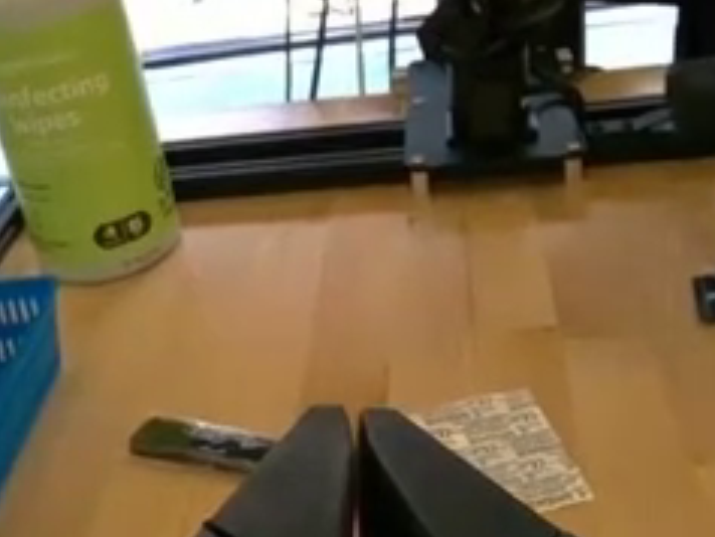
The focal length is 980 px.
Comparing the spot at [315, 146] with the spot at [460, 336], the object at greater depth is the spot at [315, 146].
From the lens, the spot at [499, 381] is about 52cm away.
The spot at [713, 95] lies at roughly 54cm from the camera.
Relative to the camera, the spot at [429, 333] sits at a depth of 57cm.
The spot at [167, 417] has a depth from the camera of 53cm.
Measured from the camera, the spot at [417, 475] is 9cm away.
